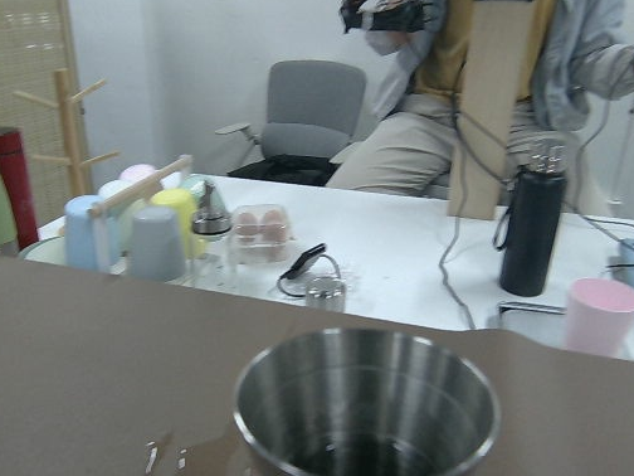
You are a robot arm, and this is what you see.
The spot at pixel 464,353 has a depth from the camera of 56.1 centimeters.
The camera sees the spot at pixel 610,377 at a depth of 53.4 centimeters.
From the lens, the spot at pixel 149,233 is about 72.6 centimeters away.
Looking through the camera, the spot at pixel 379,174 is about 140.9 centimeters away.
The distance from the camera to the spot at pixel 250,236 is 99.0 centimeters.
The distance from the camera to the spot at pixel 205,441 is 45.2 centimeters.
